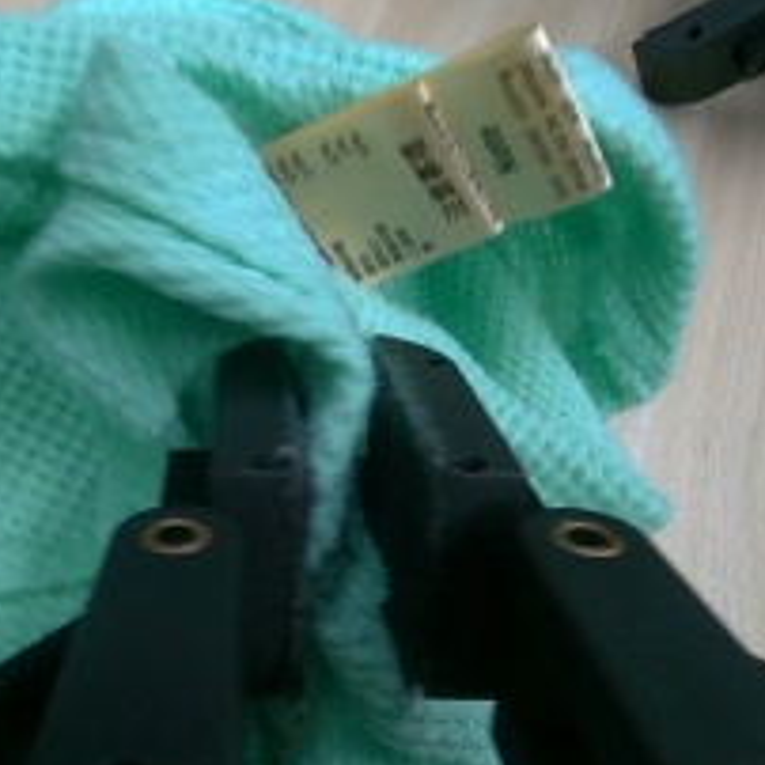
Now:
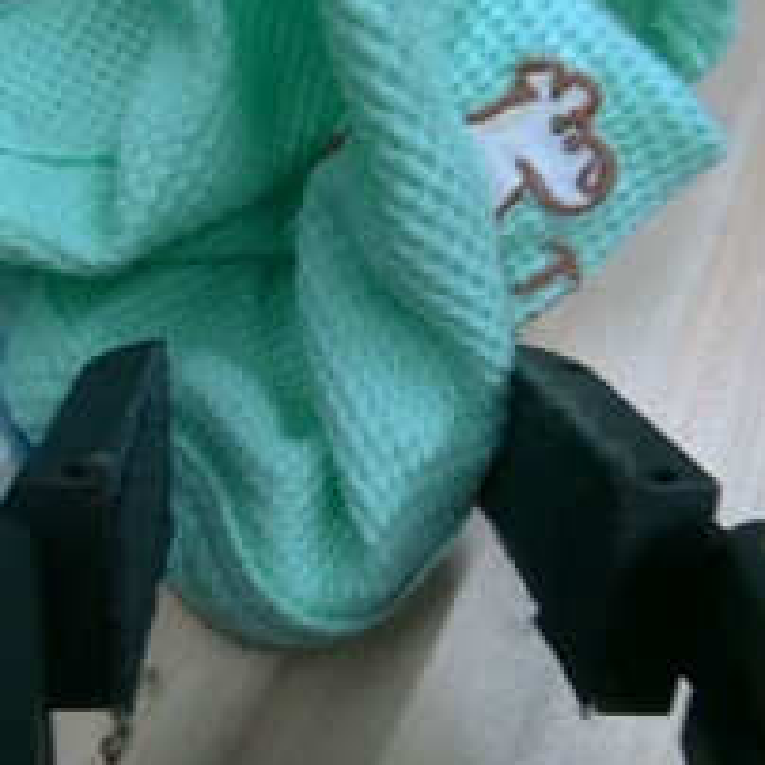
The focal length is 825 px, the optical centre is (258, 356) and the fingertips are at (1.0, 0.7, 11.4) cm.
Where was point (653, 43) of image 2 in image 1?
[594, 370]
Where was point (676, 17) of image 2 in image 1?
[619, 349]
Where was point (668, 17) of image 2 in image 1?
[611, 346]
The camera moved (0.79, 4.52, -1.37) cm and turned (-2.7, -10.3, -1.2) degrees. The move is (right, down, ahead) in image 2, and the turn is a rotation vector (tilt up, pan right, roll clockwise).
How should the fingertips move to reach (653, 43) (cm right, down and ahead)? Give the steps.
In image 1: (594, 370)
Lens distortion: small
With the camera's turn undone = (594, 370) rotated by (2.7, 10.3, 1.2) degrees = (783, 340)
Shift in y = 340 - 43 = 297 px
Pixels from centre = 340 - 356 = -16 px
Depth = (focal length * move down - pixels from centre * move ahead) / shift = (825 * 4.52 - (-16) * (-1.37)) / 297 = (3729 - 21.92) / 297 = 3707.08 / 297 = 12.5 cm
Right of the camera = (x - centre x) * depth / focal length = (653 - 258) * 12.5 / 825 = 6.0 cm
Down from the camera = (y - centre y) * depth / focal length = (43 - 356) * 12.5 / 825 = -4.7 cm
Offset = (right, down, depth) - fingertips = (6.0, -4.7, 12.5) - (1.0, 0.7, 11.4) = (5.0, -5.4, 1.1) cm
Is that point where the fingertips would close? no
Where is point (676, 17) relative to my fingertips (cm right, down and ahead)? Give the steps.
In image 1: (619, 349)
Lens distortion: small
With the camera's turn undone = (619, 349) rotated by (2.7, 10.3, 1.2) degrees = (814, 317)
Shift in y = 317 - 17 = 300 px
Pixels from centre = 317 - 356 = -39 px
Depth = (focal length * move down - pixels from centre * move ahead) / shift = (825 * 4.52 - (-39) * (-1.37)) / 300 = (3729 - 53.43) / 300 = 3675.57 / 300 = 12.3 cm
Right of the camera = (x - centre x) * depth / focal length = (676 - 258) * 12.3 / 825 = 6.2 cm
Down from the camera = (y - centre y) * depth / focal length = (17 - 356) * 12.3 / 825 = -5.1 cm
Offset = (right, down, depth) - fingertips = (6.2, -5.1, 12.3) - (1.0, 0.7, 11.4) = (5.2, -5.8, 0.9) cm
Is that point where the fingertips would close? no
